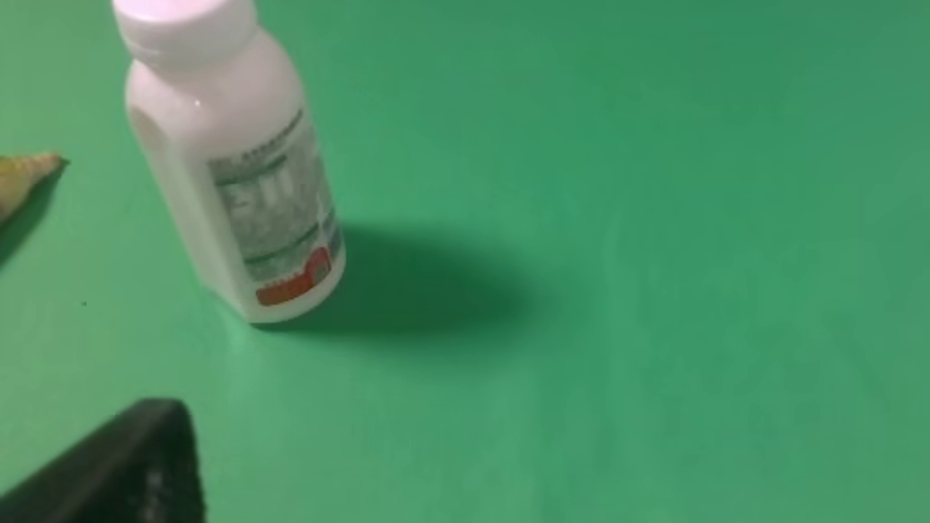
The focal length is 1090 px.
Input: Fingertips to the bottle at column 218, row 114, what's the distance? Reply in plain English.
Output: The bottle at column 218, row 114 lies roughly 26.4 centimetres from the fingertips.
